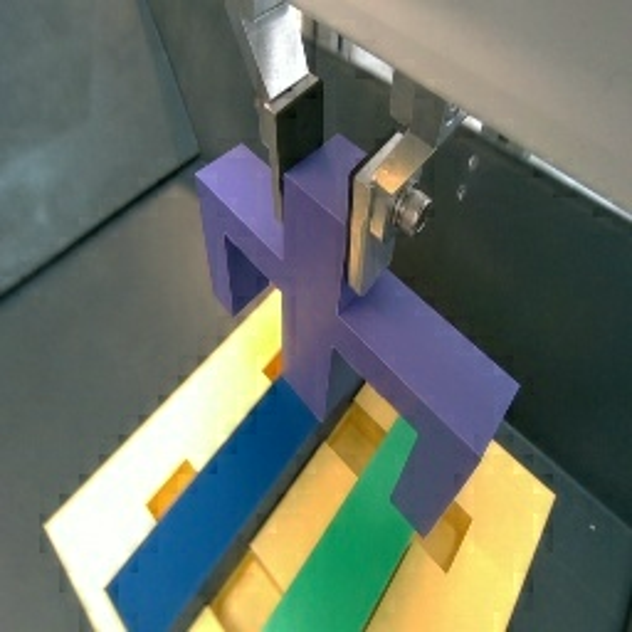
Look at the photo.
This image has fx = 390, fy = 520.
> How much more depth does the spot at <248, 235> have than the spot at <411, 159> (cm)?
6.7
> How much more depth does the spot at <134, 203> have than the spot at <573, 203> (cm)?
20.4
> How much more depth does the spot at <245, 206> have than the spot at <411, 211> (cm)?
7.0
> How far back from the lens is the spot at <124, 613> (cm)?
19.1
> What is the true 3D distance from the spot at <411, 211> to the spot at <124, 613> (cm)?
19.9
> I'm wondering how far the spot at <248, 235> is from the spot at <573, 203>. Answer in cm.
21.9
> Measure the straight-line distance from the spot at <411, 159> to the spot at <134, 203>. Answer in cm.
42.5
